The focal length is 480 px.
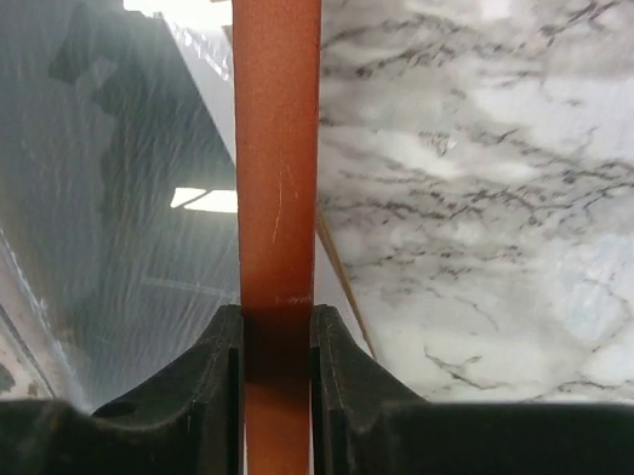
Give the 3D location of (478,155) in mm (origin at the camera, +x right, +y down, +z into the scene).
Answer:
(51, -26, 154)

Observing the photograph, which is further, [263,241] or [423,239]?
[423,239]

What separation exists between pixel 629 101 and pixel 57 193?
0.196 metres

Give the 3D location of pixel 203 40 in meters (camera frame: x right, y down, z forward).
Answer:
(-0.037, -0.063, 0.154)

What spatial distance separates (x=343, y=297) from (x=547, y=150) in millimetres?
83

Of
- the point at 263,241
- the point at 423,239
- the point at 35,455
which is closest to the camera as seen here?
the point at 35,455

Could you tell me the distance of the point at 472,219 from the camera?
0.161 metres

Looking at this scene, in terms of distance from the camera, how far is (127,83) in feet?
0.530

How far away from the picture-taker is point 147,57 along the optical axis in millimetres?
158

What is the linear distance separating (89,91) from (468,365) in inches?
6.64

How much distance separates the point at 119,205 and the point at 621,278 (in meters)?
0.178

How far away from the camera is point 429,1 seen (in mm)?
143

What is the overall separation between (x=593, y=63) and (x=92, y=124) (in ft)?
0.535

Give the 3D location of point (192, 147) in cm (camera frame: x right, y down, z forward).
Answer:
(-4.4, -3.1, 16.5)

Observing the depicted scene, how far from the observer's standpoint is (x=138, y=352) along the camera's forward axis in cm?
19.7

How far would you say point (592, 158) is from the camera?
149 mm

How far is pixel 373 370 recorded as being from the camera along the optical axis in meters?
0.092

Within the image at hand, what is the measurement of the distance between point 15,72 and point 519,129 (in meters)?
0.173

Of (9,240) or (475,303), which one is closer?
(475,303)

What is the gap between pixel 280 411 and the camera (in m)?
0.142

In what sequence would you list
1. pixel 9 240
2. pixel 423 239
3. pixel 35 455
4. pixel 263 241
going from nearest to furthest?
1. pixel 35 455
2. pixel 263 241
3. pixel 423 239
4. pixel 9 240

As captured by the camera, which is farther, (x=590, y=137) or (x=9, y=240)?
(x=9, y=240)

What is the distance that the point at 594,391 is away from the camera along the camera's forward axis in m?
0.172
